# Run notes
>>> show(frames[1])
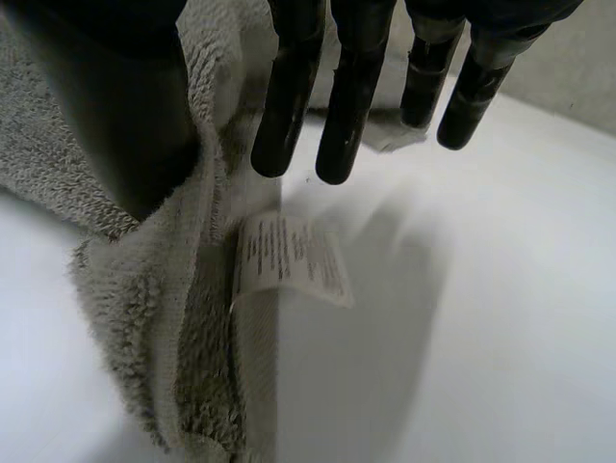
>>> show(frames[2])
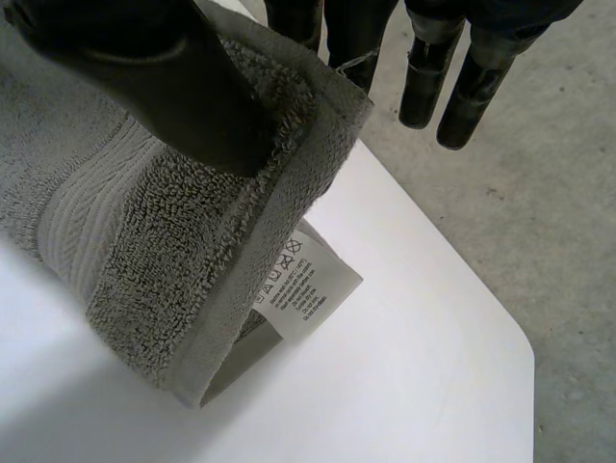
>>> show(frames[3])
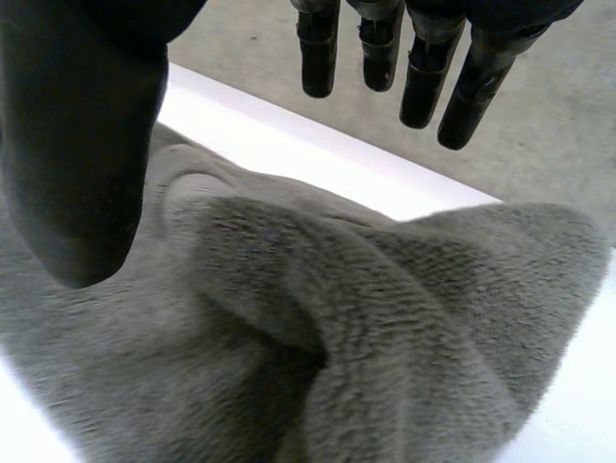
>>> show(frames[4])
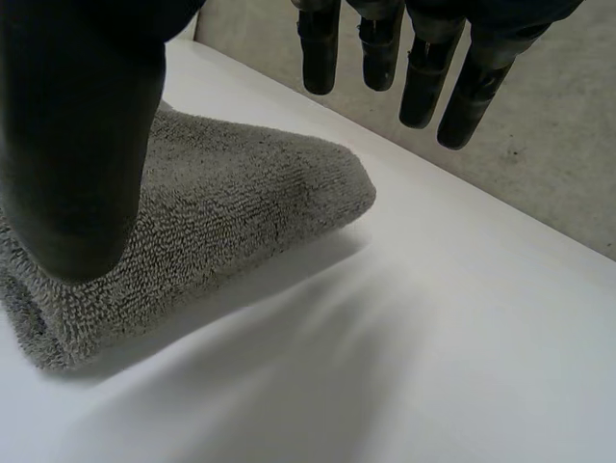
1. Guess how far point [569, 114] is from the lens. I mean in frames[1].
about 55.4 centimeters
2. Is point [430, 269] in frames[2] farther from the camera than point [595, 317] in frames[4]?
yes
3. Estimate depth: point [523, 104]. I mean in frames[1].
about 56.0 centimeters
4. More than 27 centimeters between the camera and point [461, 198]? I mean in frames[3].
yes
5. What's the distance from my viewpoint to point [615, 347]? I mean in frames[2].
about 56.5 centimeters
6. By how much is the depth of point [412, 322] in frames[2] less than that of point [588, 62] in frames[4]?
10.1 centimeters
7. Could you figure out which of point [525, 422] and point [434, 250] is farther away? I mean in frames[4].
point [434, 250]
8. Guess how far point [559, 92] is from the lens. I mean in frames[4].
about 56.5 centimeters
